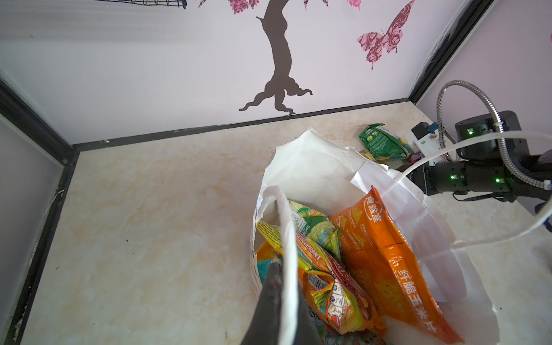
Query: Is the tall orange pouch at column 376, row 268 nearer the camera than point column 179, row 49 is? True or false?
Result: true
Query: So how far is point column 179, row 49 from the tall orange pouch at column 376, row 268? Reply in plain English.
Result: The distance of point column 179, row 49 from the tall orange pouch at column 376, row 268 is about 53.4 cm.
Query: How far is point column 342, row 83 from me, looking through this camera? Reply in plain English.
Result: From the lens, point column 342, row 83 is about 67.2 cm away.
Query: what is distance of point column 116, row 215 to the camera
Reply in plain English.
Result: Point column 116, row 215 appears at a camera distance of 40.8 cm.
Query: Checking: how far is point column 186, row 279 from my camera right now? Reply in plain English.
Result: Measured from the camera, point column 186, row 279 is 35.7 cm away.
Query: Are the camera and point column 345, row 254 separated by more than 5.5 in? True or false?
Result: true
